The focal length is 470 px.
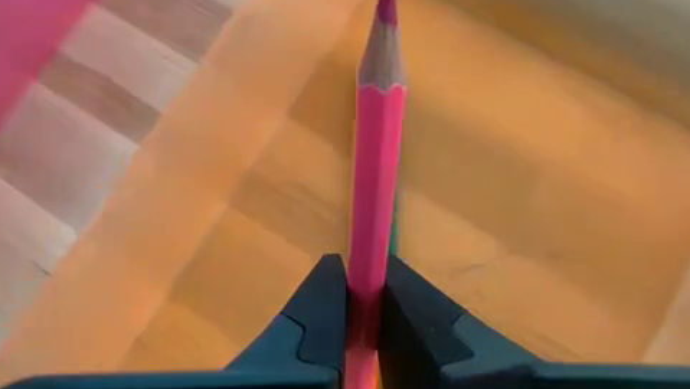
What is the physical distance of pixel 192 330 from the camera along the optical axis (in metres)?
0.180

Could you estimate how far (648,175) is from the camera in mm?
193

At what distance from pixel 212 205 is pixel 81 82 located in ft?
0.275

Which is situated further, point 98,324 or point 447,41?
point 447,41

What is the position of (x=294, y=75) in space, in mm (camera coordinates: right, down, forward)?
(-22, -51, 201)

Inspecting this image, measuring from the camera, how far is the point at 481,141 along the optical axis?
195 millimetres

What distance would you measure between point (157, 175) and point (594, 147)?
181mm

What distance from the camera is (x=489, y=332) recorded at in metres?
0.071

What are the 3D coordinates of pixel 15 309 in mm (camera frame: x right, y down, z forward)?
(-135, 47, 181)

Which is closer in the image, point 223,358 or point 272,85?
point 223,358

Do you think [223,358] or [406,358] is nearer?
[406,358]

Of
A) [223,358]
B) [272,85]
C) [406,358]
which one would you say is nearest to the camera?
[406,358]

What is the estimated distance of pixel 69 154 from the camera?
0.638ft

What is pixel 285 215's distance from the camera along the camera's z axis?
18.9cm

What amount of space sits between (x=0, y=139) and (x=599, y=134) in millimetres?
255

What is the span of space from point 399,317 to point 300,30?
161 mm

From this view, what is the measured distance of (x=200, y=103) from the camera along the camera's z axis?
199 mm

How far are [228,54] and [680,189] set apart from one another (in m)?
0.195

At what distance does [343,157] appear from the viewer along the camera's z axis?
194mm

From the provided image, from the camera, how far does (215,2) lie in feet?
0.685

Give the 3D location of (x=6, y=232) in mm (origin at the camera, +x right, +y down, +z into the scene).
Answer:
(-143, 16, 187)

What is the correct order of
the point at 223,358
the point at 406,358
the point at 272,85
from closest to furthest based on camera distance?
1. the point at 406,358
2. the point at 223,358
3. the point at 272,85

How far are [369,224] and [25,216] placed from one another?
176 mm
